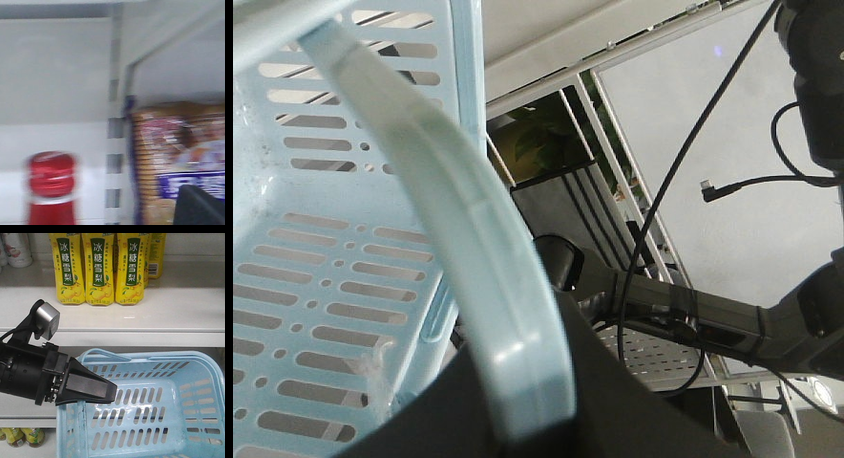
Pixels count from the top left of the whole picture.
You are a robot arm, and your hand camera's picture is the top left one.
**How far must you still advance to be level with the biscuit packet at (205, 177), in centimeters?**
Approx. 22.0 cm.

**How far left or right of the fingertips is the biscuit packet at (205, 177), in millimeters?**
From here, 153 mm to the right.

